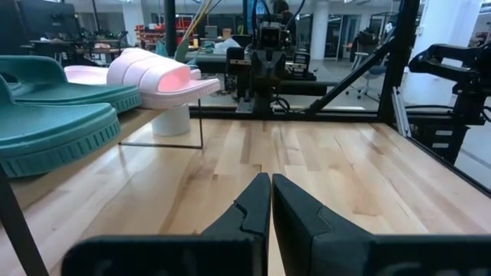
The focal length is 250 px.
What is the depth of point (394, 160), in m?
0.503
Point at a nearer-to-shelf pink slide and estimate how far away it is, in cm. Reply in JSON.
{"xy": [164, 77], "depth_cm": 34.3}
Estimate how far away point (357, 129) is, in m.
0.642
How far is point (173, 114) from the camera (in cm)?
57.9
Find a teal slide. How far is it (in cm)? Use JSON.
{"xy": [43, 87], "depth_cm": 30.0}
